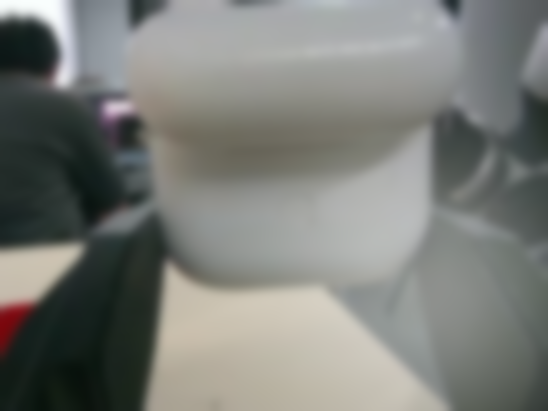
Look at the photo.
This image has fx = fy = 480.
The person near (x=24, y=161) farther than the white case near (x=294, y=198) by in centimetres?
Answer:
around 93.6 centimeters
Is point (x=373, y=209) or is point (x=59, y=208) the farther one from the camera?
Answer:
point (x=59, y=208)
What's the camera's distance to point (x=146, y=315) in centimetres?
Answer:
around 8.1 centimeters
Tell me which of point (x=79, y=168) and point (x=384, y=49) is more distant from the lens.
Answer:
point (x=79, y=168)
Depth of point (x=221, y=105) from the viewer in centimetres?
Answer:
around 7.0 centimeters
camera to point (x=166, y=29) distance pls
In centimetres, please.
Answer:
around 7.2 centimeters
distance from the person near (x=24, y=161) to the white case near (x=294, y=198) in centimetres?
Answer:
around 109.2 centimeters
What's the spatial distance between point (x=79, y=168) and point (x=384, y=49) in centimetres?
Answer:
around 113.5 centimeters
